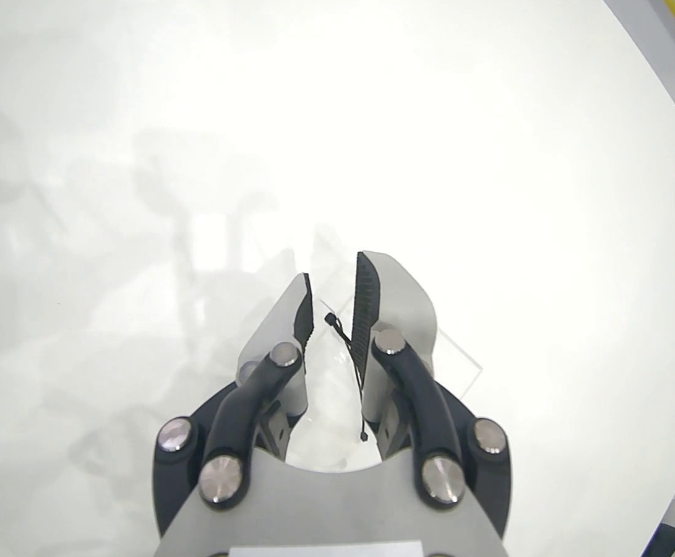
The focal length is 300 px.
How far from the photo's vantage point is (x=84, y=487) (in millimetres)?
157

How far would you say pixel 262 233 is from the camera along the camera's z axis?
0.166 meters

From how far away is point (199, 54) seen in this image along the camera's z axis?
0.142 metres

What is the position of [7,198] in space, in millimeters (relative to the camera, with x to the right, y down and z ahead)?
(-155, -37, 127)

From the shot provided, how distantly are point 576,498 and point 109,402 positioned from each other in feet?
1.404

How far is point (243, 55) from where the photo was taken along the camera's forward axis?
0.148 meters

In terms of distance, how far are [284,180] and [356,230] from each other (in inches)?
2.04

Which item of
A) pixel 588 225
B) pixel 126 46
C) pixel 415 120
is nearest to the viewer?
pixel 126 46

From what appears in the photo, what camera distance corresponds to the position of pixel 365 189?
18.0 centimetres

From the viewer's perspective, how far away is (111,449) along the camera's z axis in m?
0.158

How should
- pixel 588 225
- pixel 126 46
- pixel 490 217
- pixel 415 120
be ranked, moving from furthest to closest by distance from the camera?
1. pixel 588 225
2. pixel 490 217
3. pixel 415 120
4. pixel 126 46

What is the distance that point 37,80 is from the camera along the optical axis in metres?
0.123

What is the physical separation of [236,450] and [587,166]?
0.317 meters

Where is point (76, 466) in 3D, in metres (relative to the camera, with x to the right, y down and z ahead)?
(-0.140, 0.101, 0.154)

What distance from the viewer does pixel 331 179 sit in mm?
173

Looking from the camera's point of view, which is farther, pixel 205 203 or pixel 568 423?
pixel 568 423

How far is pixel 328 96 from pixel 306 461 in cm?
22.6

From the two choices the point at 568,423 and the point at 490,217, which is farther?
the point at 568,423

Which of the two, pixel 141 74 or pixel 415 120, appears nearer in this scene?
pixel 141 74

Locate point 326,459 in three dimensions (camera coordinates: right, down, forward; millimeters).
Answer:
(-9, 121, 200)

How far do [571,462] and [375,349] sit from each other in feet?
1.115

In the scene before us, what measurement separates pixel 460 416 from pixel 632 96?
0.354 meters

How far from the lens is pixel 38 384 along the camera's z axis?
14.3 cm
